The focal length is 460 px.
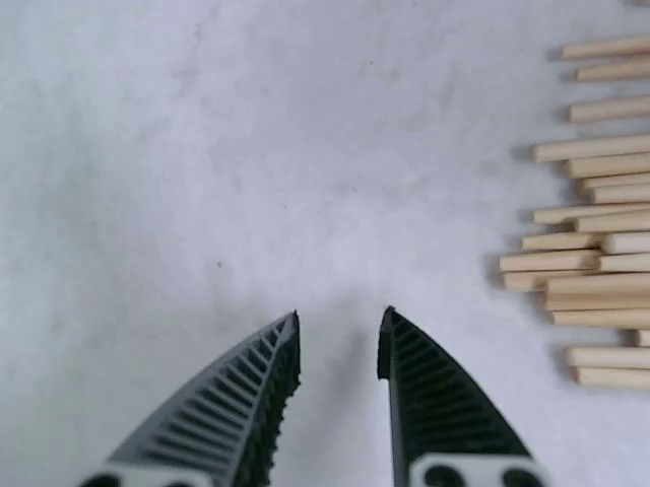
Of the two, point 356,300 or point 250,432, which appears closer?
point 250,432

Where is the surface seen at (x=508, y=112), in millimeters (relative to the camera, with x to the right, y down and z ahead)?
(54, -35, 129)

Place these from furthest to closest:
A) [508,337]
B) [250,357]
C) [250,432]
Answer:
[508,337], [250,357], [250,432]

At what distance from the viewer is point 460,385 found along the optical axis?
9.8cm

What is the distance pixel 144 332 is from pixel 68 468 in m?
0.05

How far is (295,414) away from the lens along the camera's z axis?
0.13 m

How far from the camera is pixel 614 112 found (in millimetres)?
120

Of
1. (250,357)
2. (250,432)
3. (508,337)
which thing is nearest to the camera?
(250,432)

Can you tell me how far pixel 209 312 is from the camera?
13.5 centimetres

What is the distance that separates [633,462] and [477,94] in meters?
0.10

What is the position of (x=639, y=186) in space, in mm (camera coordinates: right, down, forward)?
(80, -13, 114)

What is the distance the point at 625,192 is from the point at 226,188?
0.10m

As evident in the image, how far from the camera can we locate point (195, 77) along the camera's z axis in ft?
0.47

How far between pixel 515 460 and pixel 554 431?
52 millimetres

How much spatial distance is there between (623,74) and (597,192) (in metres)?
0.03

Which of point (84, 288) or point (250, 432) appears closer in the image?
point (250, 432)

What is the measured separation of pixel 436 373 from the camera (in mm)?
102

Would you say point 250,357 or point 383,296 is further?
point 383,296

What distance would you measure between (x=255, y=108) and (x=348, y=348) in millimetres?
76

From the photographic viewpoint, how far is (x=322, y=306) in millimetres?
131

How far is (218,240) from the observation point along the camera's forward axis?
0.14 metres

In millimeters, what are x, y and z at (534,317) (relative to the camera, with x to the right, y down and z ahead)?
(58, 21, 123)

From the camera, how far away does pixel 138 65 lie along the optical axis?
0.15m
